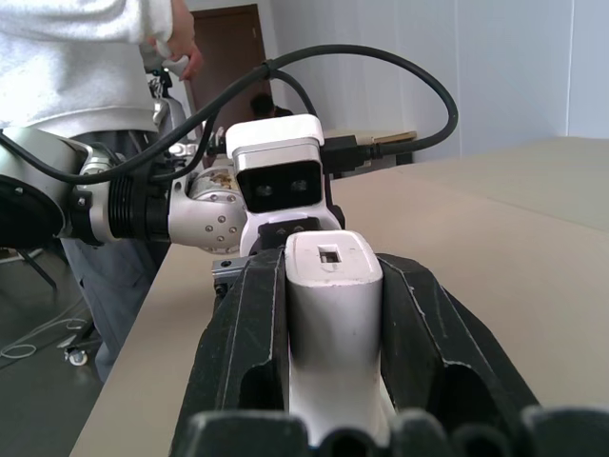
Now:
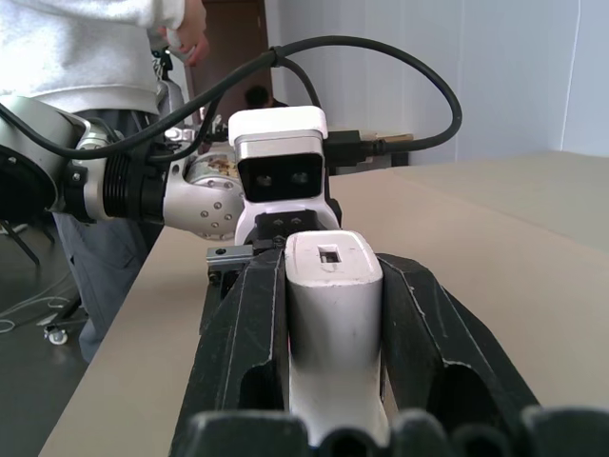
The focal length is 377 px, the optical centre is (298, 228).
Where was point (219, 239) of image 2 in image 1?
[225, 252]
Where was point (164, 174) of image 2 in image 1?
[166, 192]
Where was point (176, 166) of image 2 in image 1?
[178, 183]
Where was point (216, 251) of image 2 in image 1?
[221, 264]
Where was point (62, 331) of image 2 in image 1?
[82, 352]
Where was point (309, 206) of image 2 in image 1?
[311, 213]
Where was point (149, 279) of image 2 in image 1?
[159, 296]
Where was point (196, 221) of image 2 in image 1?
[201, 236]
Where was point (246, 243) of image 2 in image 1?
[251, 254]
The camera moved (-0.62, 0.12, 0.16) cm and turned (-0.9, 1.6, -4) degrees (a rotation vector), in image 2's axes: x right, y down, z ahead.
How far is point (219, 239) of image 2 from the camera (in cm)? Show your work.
In image 1: (225, 252)
Lens distortion: small
With the camera's turn undone = (225, 252) rotated by (0.9, -1.6, 4) degrees = (213, 241)
Shift in x = 213 - 219 = -6 px, too small to triangulate
Estimated depth ≈ 27.6 cm
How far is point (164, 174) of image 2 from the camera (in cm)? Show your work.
In image 1: (166, 192)
Lens distortion: small
With the camera's turn undone = (166, 192) rotated by (0.9, -1.6, 4) degrees = (157, 176)
Shift in x = 157 - 164 = -7 px, too small to triangulate
Estimated depth ≈ 25.6 cm
